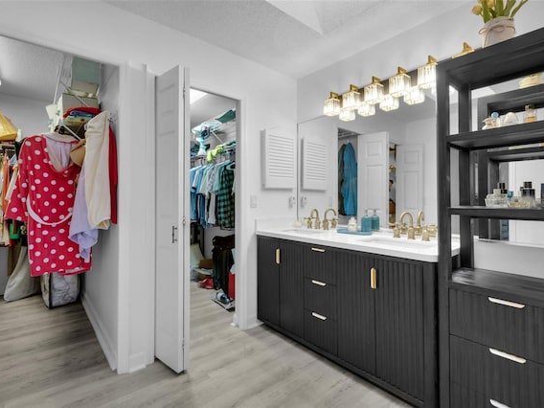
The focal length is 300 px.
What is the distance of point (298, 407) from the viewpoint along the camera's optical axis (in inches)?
68.0

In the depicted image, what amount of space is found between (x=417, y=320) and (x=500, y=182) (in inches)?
36.9

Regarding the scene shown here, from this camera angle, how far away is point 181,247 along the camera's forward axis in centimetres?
201

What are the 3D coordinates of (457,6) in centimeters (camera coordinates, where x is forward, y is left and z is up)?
(197, -121, 129)

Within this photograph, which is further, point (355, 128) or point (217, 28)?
point (355, 128)

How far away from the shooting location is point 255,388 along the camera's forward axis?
75.1 inches

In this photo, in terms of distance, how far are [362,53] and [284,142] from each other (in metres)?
1.04

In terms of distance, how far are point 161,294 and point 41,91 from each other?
123 inches

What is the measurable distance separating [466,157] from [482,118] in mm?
246

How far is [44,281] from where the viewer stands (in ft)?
11.0

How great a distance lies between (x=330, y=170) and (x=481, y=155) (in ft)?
4.39

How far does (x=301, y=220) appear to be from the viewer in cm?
316

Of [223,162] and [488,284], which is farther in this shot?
[223,162]

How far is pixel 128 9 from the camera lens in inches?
82.0

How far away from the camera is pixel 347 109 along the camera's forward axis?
2.70m

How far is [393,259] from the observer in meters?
1.78

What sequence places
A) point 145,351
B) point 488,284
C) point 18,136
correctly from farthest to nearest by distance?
point 18,136, point 145,351, point 488,284

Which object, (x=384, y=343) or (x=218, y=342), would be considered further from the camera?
(x=218, y=342)

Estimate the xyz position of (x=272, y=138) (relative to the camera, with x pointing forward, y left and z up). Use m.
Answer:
(2.93, 0.00, 0.64)

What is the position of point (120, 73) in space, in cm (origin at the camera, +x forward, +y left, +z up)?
(207, 106, 91)

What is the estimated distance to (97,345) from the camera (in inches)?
96.0

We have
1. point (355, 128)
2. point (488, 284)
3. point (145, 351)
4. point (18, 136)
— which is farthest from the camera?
point (18, 136)

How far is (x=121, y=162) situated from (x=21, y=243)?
7.65 feet
